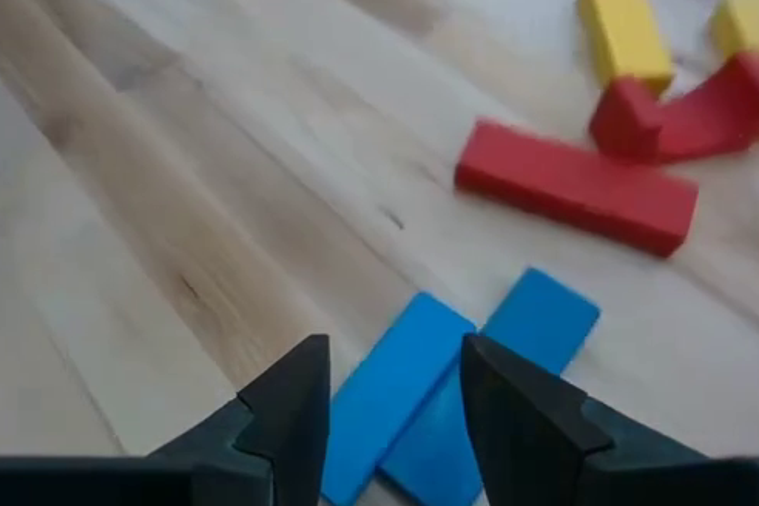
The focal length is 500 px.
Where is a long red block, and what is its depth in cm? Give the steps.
Position in the image: (624, 201)
Endpoints: (466, 147), (689, 223)
Span in pixels = √((689 - 466)² + (223 - 147)²) = 236 px
Physical span ≈ 8.8 cm
Distance = focal length × physical span / span in pixels = 500 × 8.8 / 236 = 18.6 cm
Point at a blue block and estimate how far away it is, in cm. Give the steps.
Position in the image: (384, 392)
Endpoints: (350, 376), (409, 419)
Span in pixels = √((409 - 350)² + (419 - 376)²) = 73 px
Physical span ≈ 2.4 cm
Distance = focal length × physical span / span in pixels = 500 × 2.4 / 73 = 16.4 cm
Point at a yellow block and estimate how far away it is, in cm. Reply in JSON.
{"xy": [631, 53], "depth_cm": 22.5}
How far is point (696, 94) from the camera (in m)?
0.21
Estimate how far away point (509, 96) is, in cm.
24.1
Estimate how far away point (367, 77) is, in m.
0.26
